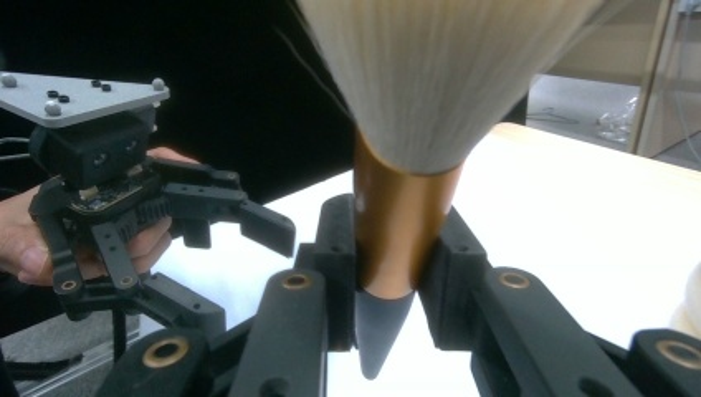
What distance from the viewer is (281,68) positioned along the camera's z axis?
0.734m

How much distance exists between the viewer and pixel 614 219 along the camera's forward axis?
0.331 m

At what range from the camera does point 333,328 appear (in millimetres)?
79

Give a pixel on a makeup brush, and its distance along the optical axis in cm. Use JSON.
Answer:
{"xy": [405, 224], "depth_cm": 7.4}

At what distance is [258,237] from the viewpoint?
226 mm

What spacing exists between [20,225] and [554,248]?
0.380 metres

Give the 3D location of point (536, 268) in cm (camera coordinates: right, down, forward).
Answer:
(15.6, 5.8, 29.8)

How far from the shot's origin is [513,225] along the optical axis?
1.150 ft

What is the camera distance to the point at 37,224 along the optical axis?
0.602 ft

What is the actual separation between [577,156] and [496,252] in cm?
24.5

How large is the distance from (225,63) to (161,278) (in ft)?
2.010

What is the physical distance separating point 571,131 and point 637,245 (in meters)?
1.886

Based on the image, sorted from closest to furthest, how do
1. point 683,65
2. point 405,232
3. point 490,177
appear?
point 405,232, point 490,177, point 683,65

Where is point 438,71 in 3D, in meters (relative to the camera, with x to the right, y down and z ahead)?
(0.012, -0.017, 0.048)

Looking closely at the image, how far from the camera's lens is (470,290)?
0.252ft

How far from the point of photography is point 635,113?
1485 mm

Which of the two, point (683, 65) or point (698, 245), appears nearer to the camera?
point (698, 245)

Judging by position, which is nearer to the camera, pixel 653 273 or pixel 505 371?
pixel 505 371
